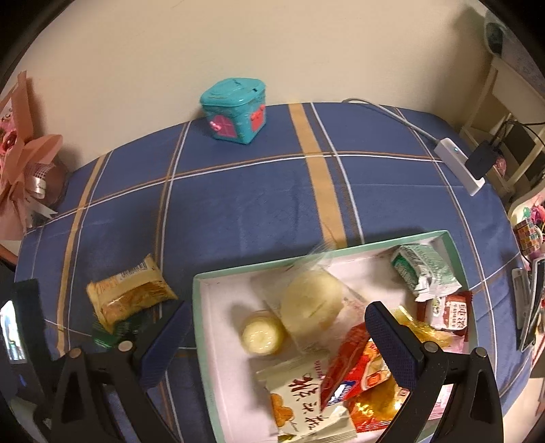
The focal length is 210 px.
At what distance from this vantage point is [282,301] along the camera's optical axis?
0.168 meters

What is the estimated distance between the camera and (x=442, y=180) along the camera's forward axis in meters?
0.257

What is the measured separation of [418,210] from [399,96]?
293 mm

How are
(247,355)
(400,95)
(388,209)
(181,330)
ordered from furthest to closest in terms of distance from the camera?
(400,95), (388,209), (247,355), (181,330)

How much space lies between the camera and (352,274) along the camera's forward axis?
0.673 ft

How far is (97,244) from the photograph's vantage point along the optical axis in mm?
235

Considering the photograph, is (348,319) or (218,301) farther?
(218,301)

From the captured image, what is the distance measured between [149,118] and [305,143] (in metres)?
0.305

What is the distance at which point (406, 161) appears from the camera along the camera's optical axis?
27.1cm

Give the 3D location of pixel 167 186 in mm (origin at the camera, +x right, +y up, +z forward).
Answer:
(-156, 77, 265)

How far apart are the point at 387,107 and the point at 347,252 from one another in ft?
1.221

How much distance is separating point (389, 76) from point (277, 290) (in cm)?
44.7

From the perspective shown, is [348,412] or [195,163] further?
[195,163]

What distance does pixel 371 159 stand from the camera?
27.0cm

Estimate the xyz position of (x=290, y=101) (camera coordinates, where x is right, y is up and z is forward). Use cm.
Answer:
(2.7, 26.3, 33.4)

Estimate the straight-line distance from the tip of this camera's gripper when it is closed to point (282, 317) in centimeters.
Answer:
4.6

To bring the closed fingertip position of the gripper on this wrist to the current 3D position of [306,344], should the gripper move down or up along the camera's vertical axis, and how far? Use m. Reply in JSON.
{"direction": "down", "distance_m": 0.045}

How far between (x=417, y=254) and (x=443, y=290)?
1.90 inches

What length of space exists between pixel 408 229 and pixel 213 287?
0.781 feet

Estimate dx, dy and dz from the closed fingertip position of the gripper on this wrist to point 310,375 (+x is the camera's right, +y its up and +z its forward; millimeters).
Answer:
(25, -68, 7)

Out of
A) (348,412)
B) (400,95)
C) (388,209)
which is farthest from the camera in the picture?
(400,95)

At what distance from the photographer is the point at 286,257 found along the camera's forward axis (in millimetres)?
217

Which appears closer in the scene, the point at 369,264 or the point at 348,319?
the point at 348,319

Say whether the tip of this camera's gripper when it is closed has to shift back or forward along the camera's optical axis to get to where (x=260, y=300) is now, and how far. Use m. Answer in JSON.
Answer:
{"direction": "forward", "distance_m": 0.070}

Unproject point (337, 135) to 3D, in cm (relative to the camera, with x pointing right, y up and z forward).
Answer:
(9.7, 16.6, 29.2)

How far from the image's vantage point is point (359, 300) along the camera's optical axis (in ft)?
0.516

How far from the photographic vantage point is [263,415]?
0.151m
